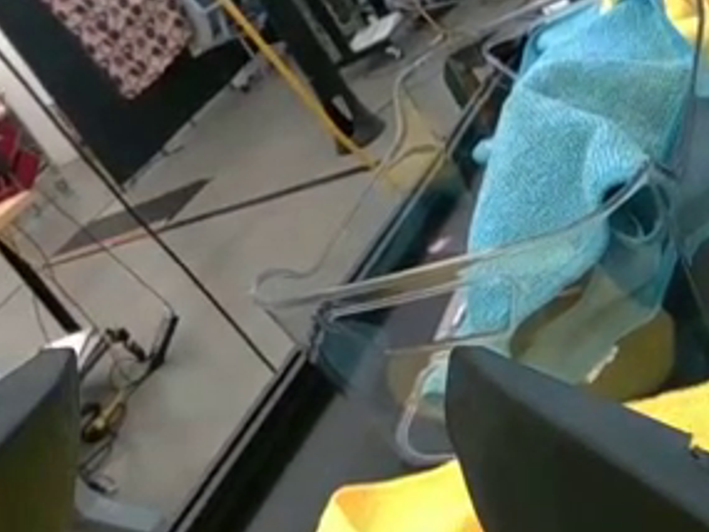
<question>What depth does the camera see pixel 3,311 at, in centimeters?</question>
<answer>about 325.2 cm</answer>
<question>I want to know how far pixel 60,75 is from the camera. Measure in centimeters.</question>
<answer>about 386.6 cm</answer>
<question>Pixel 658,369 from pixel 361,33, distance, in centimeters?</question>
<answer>about 365.3 cm</answer>
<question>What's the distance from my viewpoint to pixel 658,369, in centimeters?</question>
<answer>about 32.4 cm</answer>
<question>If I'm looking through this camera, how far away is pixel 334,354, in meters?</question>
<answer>about 0.343 m</answer>
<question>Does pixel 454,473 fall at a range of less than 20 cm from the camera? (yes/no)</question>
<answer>no</answer>
